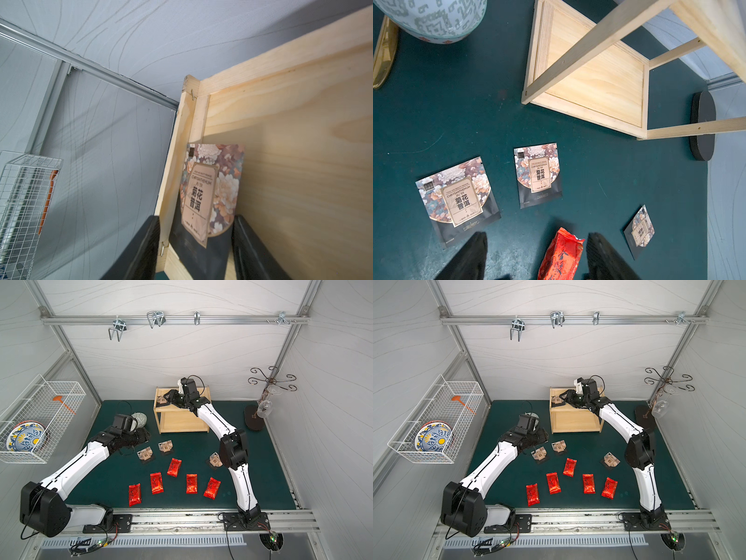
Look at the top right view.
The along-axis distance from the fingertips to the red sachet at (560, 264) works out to 9.2 cm.
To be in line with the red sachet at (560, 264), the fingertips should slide 3.5 cm to the right.
